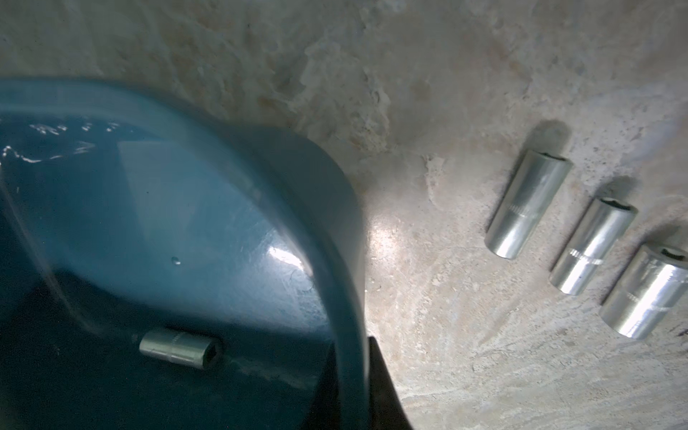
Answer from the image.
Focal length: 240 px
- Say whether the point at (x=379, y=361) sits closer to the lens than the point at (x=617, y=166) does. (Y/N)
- Y
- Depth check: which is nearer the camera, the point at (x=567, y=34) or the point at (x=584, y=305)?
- the point at (x=567, y=34)
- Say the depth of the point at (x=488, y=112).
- approx. 10.7 cm
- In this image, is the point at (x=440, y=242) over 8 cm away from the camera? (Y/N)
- Y
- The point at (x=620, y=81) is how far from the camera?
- approx. 9.7 cm
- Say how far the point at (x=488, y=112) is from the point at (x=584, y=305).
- approx. 13.2 cm
